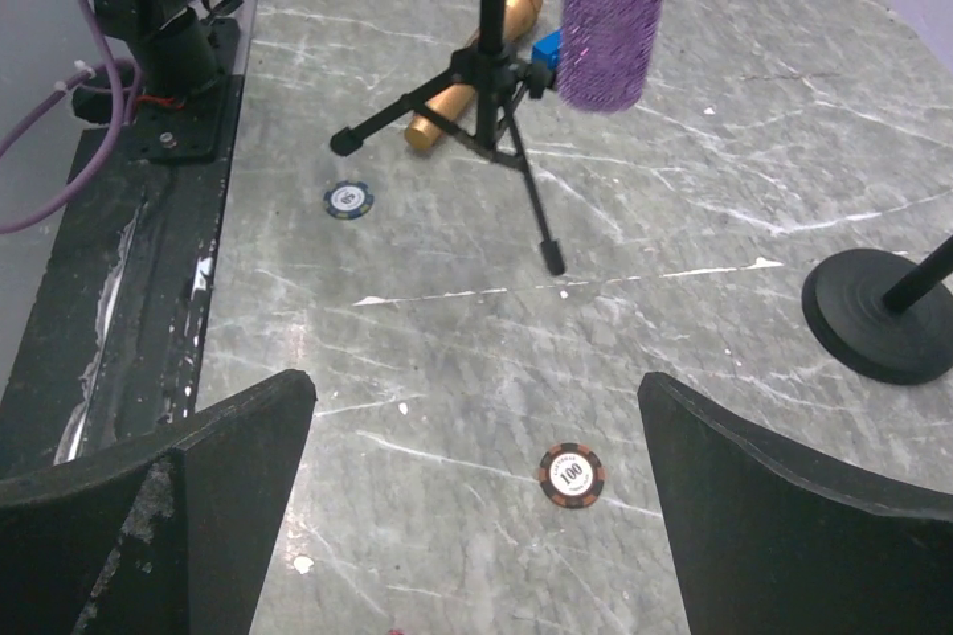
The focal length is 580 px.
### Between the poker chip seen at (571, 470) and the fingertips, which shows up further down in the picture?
The poker chip seen at (571, 470).

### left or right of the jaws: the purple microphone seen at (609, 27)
Right.

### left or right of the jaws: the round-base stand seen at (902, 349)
Right.

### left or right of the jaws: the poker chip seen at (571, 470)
Right.

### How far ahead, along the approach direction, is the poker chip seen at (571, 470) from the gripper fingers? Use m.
~0.073 meters.

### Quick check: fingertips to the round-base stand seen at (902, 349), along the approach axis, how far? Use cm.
~15.2 centimeters.

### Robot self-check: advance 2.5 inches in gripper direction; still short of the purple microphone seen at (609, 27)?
Yes.

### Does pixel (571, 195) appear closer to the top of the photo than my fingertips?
Yes.

